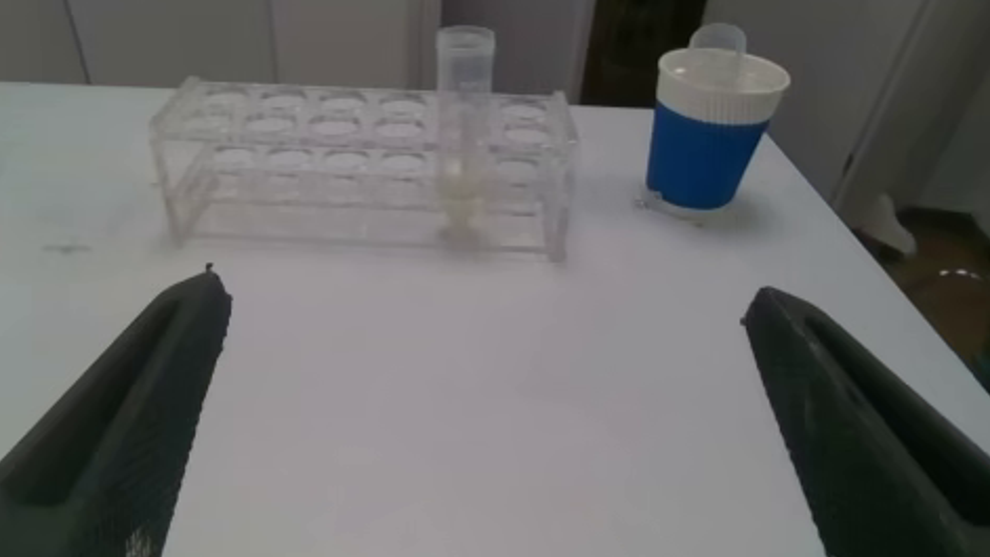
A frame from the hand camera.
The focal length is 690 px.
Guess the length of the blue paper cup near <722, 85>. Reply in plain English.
The real-world length of the blue paper cup near <722, 85> comes to approximately 0.098 m.
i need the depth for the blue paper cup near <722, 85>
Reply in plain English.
In camera coordinates, the blue paper cup near <722, 85> has a depth of 0.408 m.
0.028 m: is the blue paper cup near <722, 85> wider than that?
yes
